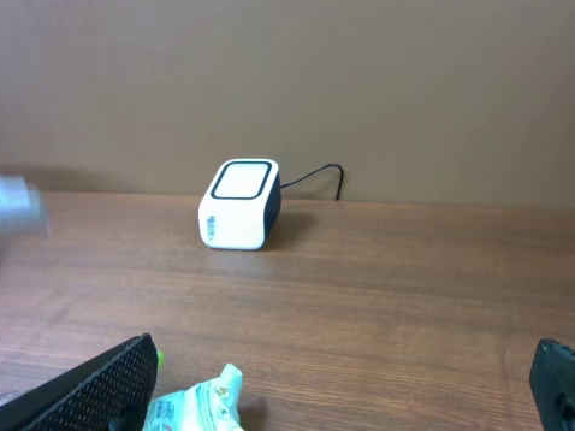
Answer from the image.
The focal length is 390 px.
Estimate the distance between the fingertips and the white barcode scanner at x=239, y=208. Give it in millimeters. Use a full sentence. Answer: Distance from the claw tips to the white barcode scanner at x=239, y=208 is estimated at 420 millimeters.
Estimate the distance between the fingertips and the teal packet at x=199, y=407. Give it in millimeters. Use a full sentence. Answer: Distance from the claw tips to the teal packet at x=199, y=407 is estimated at 213 millimeters.
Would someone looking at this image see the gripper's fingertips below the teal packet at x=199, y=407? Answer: No.
